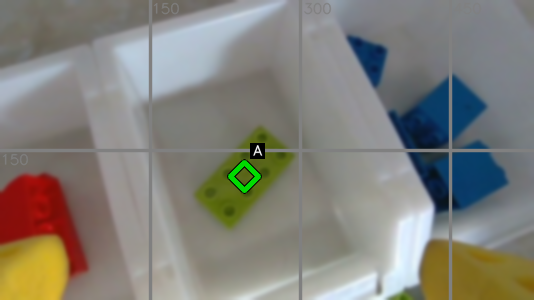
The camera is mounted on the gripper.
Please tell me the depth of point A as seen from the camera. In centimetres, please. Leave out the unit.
22.5
